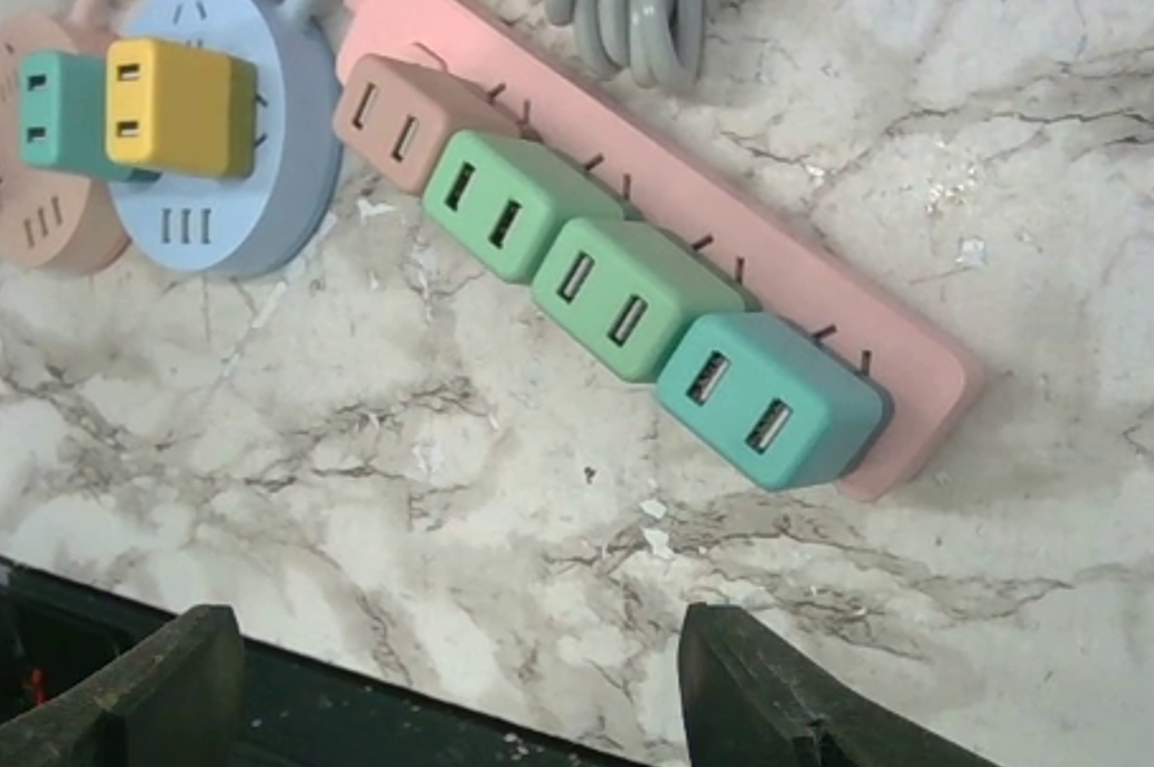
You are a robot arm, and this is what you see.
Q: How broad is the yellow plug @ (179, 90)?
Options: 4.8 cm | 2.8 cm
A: 4.8 cm
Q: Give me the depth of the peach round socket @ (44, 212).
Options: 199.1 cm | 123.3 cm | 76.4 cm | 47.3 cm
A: 47.3 cm
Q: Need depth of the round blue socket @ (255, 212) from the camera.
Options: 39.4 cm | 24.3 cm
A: 39.4 cm
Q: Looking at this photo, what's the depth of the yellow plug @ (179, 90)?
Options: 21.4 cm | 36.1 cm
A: 36.1 cm
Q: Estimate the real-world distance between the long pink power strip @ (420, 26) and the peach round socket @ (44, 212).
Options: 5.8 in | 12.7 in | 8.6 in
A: 8.6 in
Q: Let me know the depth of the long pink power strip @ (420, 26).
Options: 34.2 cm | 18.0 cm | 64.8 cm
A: 34.2 cm
